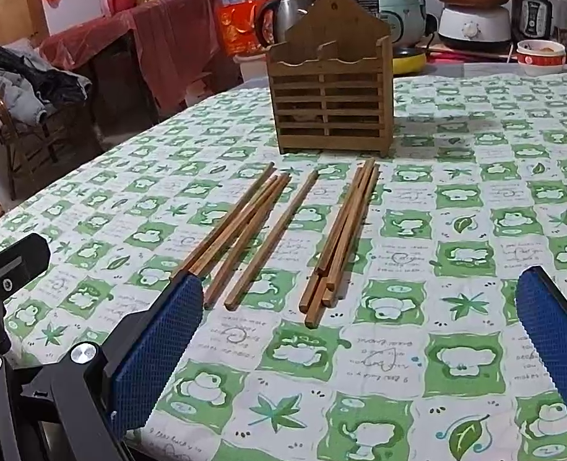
> Tell which is farther away: the spot at (199, 452) or the spot at (219, 20).
[A] the spot at (219, 20)
[B] the spot at (199, 452)
[A] the spot at (219, 20)
> Can you tell if the spot at (315, 44) is more than 0.76 m away from the camera?
[A] No
[B] Yes
[A] No
> Is the spot at (114, 92) farther from the camera than the spot at (492, 109), or is it the other way around?
[A] the spot at (492, 109)
[B] the spot at (114, 92)
[B] the spot at (114, 92)
> Measure how far the spot at (124, 32) and the spot at (199, 452) are from each other.
[A] 3.27 m
[B] 1.91 m
[C] 0.65 m
[D] 1.11 m
[B] 1.91 m
> Has the spot at (124, 32) got more than 1 m of space between it and the camera?
[A] No
[B] Yes
[B] Yes
> I want to know how far the spot at (34, 192) is from the camera.
[A] 1.72 m
[B] 0.59 m
[C] 1.01 m
[A] 1.72 m
> Quick check: how far is the spot at (219, 20) from the spot at (492, 109)?
[A] 1.12 m
[B] 4.06 m
[C] 2.13 m
[D] 7.74 m
[C] 2.13 m
> Distance of the spot at (114, 92) relative to the spot at (315, 44)?
[A] 1.50 m
[B] 2.44 m
[C] 3.96 m
[D] 0.92 m
[B] 2.44 m
